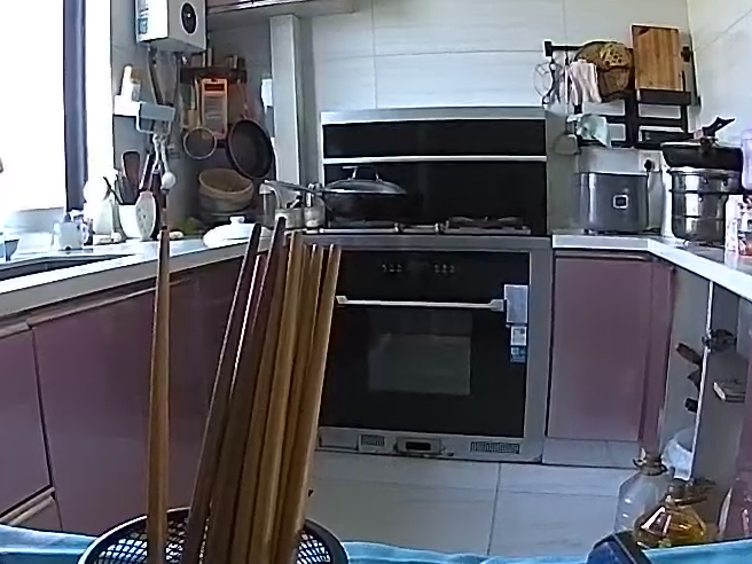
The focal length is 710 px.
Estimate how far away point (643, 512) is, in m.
1.488
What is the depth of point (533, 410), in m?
2.310
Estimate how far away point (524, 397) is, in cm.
231.9
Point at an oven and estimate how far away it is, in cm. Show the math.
Pixel: (438, 353)
Endpoints: (431, 455), (442, 235)
Span in the image = √((442 − 431)² + (455 − 235)²) = 220 px
Real span ≈ 77.5 cm
Distance from the camera = focal length × real span ÷ span in the image = 710 × 77.5 ÷ 220 = 250.1 cm
